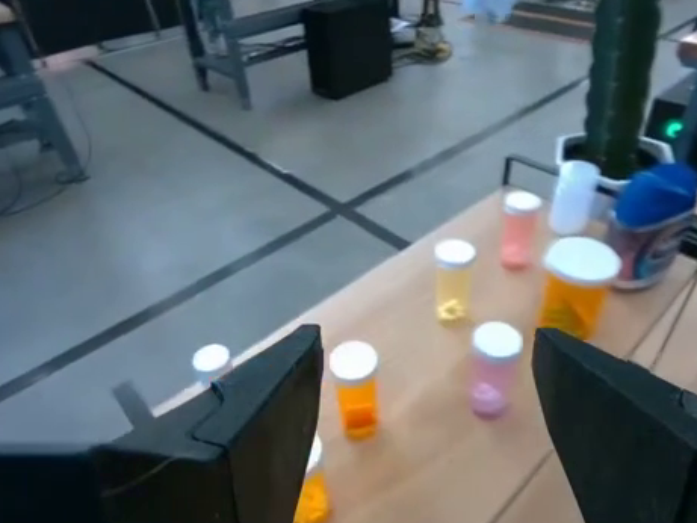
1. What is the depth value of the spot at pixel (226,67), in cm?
340.8 centimeters
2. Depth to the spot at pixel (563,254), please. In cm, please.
31.4 centimeters
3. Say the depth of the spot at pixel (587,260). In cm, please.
30.4 centimeters
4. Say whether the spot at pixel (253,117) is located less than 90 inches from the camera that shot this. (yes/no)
no
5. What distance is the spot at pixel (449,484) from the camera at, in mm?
267 millimeters
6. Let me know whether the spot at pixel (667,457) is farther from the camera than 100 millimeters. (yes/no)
no
